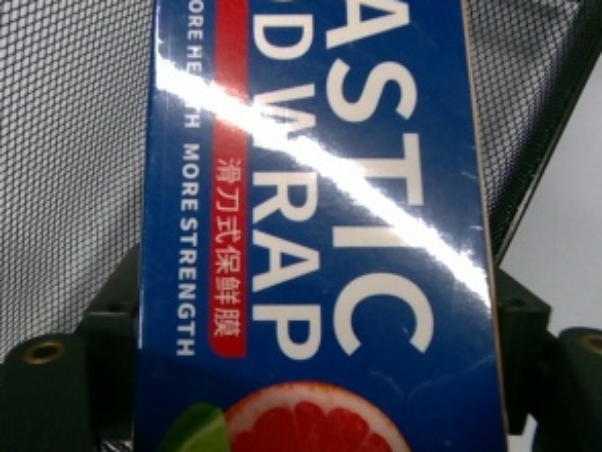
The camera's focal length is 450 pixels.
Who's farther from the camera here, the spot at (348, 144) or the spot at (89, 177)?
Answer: spot at (89, 177)
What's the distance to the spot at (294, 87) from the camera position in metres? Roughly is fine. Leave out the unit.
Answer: 0.07
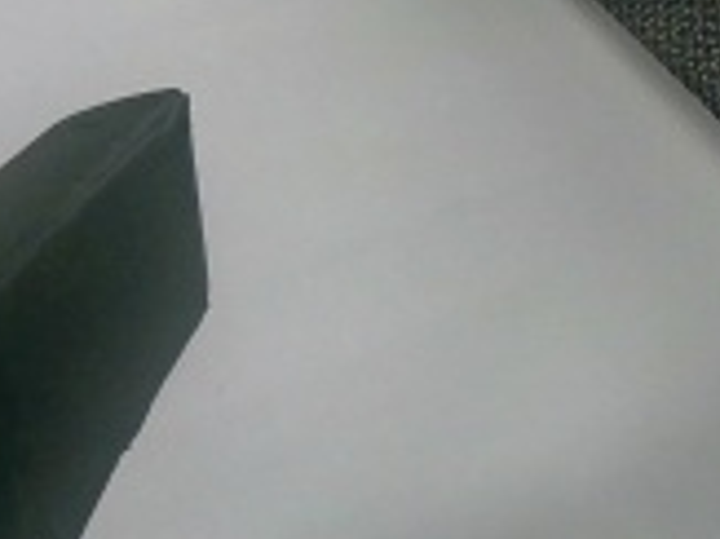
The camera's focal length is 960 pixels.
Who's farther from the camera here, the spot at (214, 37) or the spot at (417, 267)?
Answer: spot at (214, 37)
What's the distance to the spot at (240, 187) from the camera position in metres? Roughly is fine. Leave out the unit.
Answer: 0.25
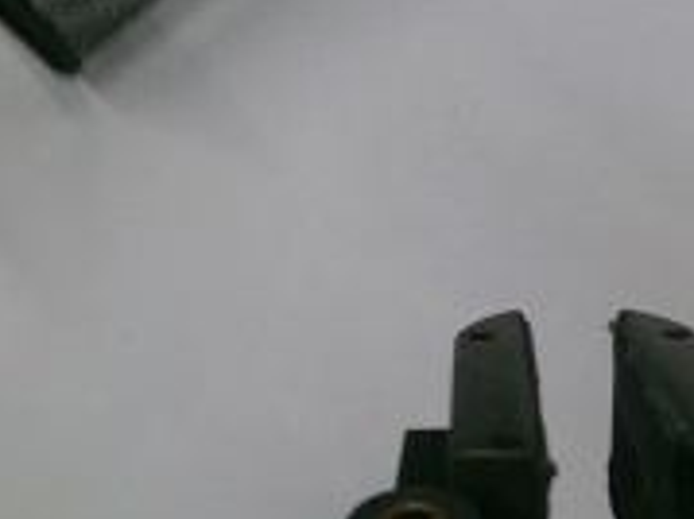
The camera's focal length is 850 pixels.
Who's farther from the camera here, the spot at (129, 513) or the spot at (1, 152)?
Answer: spot at (1, 152)
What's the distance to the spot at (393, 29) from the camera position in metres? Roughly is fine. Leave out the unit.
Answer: 0.24
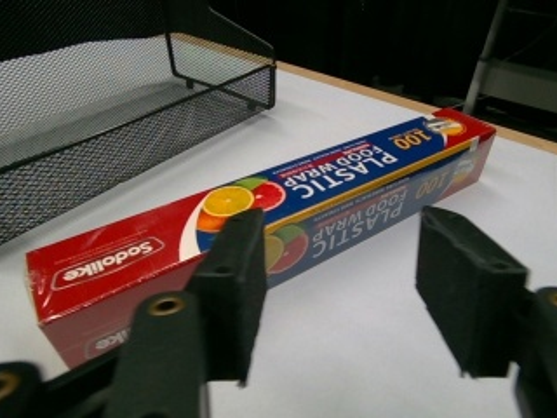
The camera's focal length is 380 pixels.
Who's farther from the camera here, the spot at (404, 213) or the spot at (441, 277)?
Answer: spot at (404, 213)
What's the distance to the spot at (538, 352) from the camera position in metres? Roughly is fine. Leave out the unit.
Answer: 0.06
